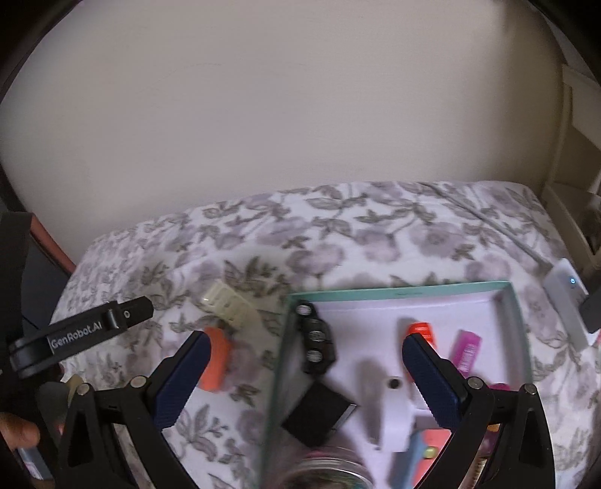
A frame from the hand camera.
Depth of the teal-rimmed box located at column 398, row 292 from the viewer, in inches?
7.9 inches
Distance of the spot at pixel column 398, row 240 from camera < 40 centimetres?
Yes
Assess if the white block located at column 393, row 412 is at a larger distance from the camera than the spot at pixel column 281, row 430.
No
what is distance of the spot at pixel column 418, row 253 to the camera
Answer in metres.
0.248 metres
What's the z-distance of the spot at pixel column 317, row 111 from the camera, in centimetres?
29.3 centimetres
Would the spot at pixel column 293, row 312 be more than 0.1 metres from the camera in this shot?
Yes
